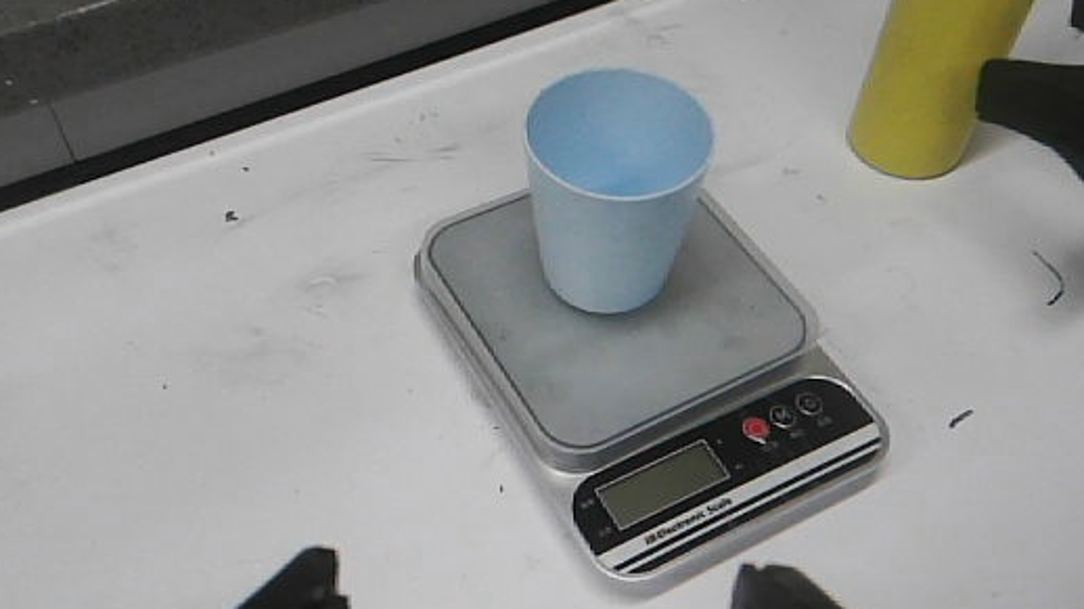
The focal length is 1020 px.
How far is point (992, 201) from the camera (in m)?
0.56
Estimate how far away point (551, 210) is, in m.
0.40
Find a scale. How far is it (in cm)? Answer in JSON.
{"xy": [689, 423], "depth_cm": 43.7}
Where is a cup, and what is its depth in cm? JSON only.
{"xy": [620, 141], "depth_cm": 43.7}
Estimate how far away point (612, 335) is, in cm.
44.7
